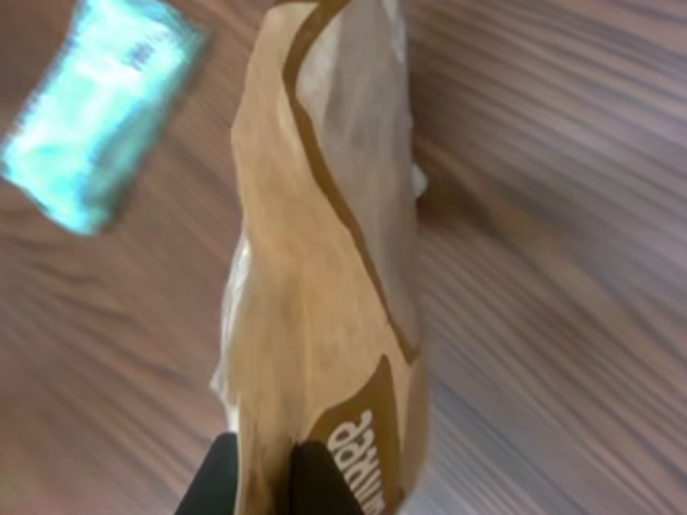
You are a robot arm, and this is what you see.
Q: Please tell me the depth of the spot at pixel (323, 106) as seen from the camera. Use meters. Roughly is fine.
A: 0.11
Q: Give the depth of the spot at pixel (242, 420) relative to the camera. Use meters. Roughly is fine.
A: 0.09
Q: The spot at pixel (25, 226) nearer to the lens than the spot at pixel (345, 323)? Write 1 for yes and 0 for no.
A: 0
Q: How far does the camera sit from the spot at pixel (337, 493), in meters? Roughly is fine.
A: 0.08
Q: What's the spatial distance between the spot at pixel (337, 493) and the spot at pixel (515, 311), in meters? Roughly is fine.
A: 0.20
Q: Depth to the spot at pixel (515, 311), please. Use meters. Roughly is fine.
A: 0.26
